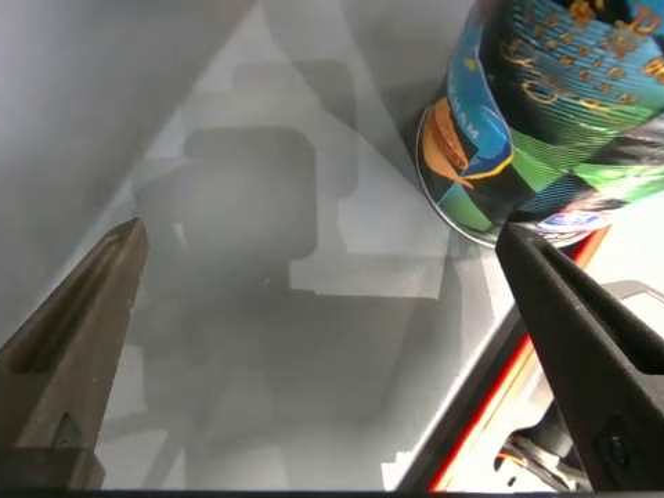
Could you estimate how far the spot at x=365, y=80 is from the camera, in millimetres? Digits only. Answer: 172
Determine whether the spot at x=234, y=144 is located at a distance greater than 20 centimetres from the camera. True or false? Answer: False
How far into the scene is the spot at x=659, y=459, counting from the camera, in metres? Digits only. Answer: 0.074
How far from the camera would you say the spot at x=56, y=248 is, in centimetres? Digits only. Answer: 16.5
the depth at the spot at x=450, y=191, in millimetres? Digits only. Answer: 149
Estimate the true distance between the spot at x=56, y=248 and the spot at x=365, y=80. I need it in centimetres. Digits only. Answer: 13.3
